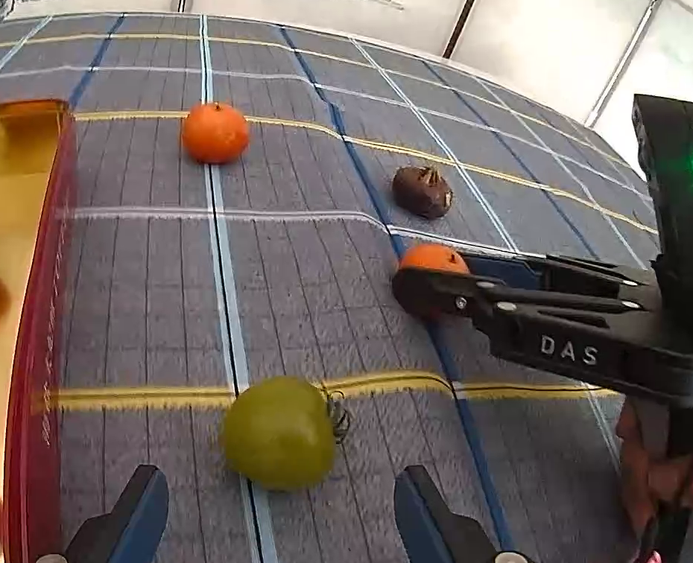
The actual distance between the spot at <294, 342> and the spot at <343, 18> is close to 730 millimetres.
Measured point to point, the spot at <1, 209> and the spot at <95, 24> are 389 millimetres apart.
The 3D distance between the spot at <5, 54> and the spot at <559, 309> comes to 524 millimetres.
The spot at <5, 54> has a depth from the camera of 338 millimetres.
